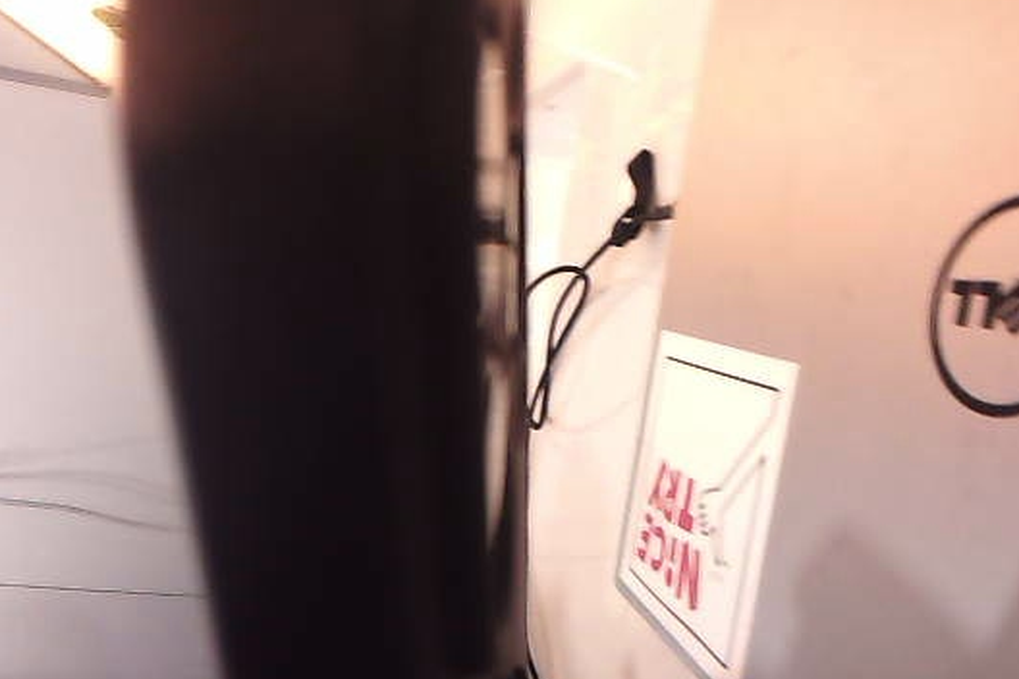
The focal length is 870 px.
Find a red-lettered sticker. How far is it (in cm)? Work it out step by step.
Location: (701, 508)
Opposite edges: (673, 644), (730, 347)
Size in the image = sqrt((730 - 673)^2 + (644 - 347)^2) = 302 px
True size: about 9.2 cm
Depth = focal length * true size / size in the image = 870 * 9.2 / 302 = 26.5 cm
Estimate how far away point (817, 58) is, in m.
0.232
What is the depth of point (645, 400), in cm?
31.3
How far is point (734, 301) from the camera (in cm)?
26.0
